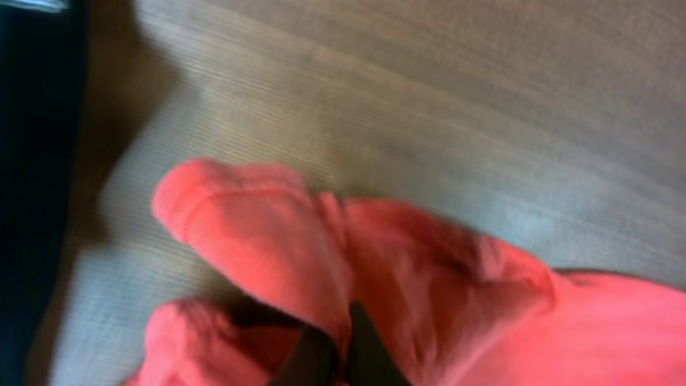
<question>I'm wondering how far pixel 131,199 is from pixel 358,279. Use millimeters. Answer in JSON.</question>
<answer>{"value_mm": 120}</answer>
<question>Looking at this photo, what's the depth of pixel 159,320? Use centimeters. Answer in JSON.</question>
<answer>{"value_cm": 17.3}</answer>
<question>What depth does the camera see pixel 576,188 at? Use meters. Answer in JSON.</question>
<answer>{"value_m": 0.223}</answer>
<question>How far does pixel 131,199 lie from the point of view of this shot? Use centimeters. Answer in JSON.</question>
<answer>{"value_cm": 16.4}</answer>
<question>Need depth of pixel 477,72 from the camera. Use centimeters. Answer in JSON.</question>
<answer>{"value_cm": 19.4}</answer>
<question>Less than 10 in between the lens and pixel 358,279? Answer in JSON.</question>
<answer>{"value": true}</answer>
